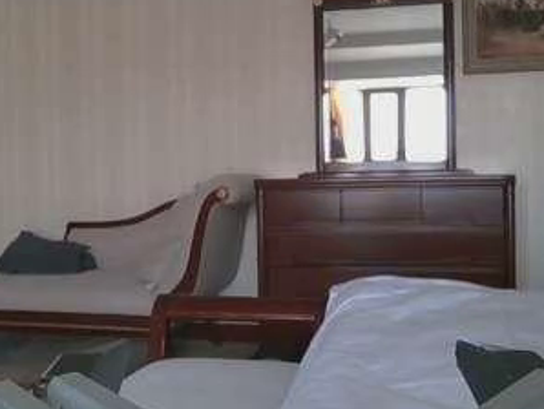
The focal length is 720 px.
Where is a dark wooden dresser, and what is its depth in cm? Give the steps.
Pixel: (331, 230)
Edge pixels: (261, 237), (514, 232)
Size in the image = √((514 - 261)² + (237 - 232)²) = 253 px
Real size ≈ 108.2 cm
Depth = focal length · real size / size in the image = 720 · 108.2 / 253 = 307.9 cm
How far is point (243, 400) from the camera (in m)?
1.404
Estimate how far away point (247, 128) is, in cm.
366.9
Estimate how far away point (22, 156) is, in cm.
394.5
